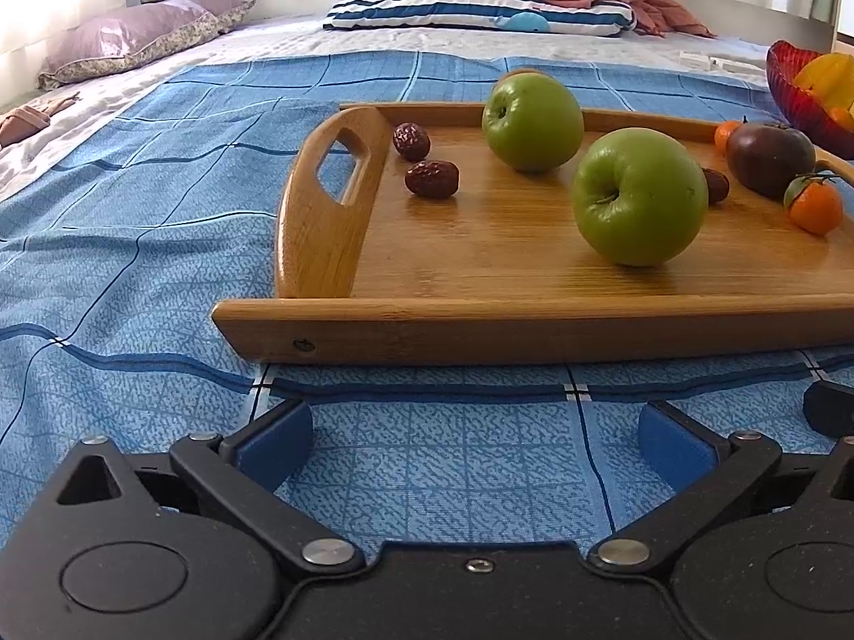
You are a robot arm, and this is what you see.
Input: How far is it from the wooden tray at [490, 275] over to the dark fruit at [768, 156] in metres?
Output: 0.211 m
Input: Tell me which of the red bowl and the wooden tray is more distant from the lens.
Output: The red bowl
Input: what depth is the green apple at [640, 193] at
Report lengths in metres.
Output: 0.189 m
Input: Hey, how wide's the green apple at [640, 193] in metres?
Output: 0.058 m
